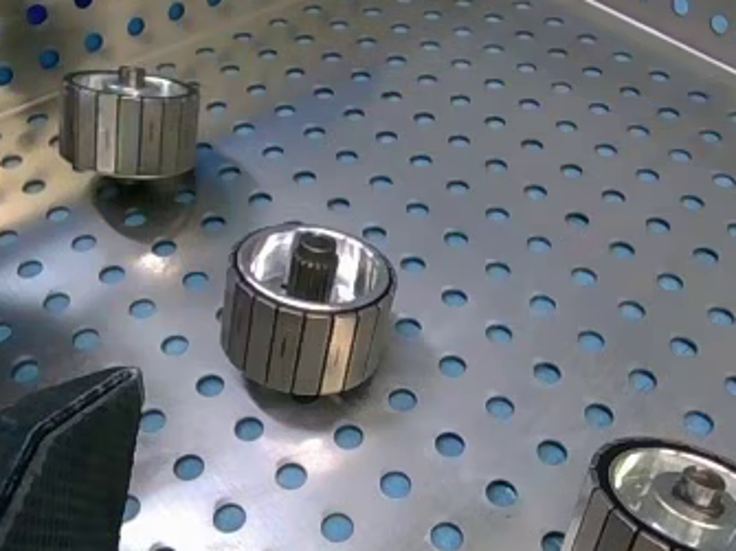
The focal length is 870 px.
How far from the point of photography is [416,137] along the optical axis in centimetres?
26.0

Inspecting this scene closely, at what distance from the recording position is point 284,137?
259 mm

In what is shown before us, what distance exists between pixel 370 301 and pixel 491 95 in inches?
4.83

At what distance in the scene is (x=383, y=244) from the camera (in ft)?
0.743

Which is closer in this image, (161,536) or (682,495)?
(682,495)

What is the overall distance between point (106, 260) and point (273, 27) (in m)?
0.122

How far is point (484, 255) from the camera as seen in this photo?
0.729ft

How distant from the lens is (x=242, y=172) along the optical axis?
0.811ft

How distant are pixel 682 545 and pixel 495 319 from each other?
0.082 m

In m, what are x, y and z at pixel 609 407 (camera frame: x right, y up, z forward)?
(0.053, -0.029, 0.189)

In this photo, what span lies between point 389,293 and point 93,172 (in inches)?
4.37

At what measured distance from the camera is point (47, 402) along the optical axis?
8.2 cm

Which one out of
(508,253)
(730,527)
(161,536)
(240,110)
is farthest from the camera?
(240,110)

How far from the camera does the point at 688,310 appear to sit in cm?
21.0

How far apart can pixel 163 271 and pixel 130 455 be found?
0.424 ft

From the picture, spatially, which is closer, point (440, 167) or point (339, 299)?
point (339, 299)

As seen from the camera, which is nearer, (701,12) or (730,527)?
(730,527)

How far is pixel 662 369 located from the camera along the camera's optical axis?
197 millimetres

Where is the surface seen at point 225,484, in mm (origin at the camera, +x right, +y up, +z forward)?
(-29, -43, 174)

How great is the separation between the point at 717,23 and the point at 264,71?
149 millimetres

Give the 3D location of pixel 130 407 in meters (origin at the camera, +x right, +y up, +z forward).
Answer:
(-0.026, -0.015, 0.094)

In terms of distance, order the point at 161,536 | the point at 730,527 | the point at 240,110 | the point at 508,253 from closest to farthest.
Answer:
the point at 730,527
the point at 161,536
the point at 508,253
the point at 240,110

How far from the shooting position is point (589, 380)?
7.63 inches
